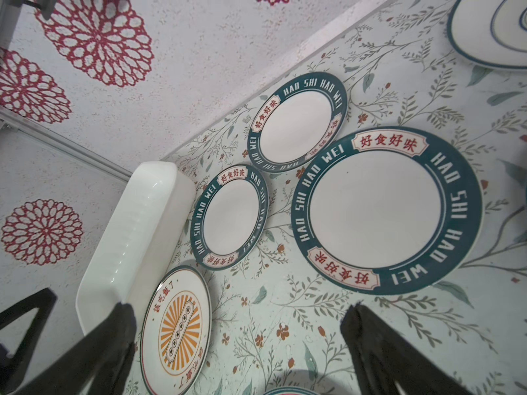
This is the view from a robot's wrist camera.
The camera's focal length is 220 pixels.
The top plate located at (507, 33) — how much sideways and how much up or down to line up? You'd go 27.8 centimetres right and 12.2 centimetres up.
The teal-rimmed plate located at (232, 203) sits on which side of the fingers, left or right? Looks like left.
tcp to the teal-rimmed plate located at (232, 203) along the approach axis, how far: It's 29.0 centimetres.
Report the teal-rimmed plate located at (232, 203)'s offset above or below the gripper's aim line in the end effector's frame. Move the gripper 11.2 centimetres down.
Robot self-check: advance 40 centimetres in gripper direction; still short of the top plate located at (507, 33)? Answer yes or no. No.
